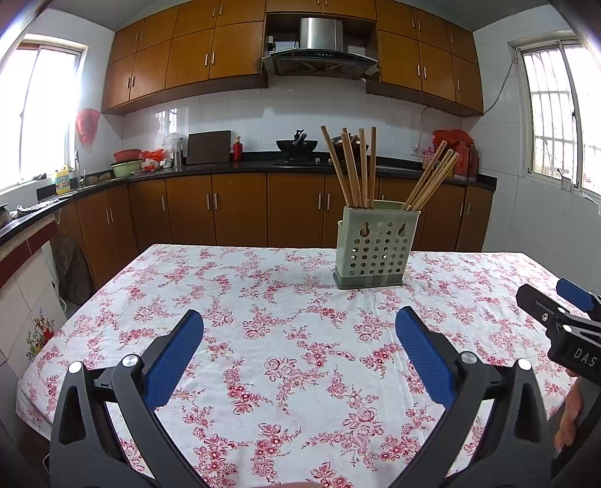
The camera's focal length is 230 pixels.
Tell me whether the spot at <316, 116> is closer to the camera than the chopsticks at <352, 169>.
no

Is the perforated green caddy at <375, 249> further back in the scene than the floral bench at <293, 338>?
yes

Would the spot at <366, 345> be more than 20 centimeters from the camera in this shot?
yes

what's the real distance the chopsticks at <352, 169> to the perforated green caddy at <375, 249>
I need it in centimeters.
14.3 centimeters

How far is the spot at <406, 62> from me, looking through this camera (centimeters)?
128.7 centimeters

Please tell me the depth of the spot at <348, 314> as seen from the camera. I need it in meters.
0.324 meters

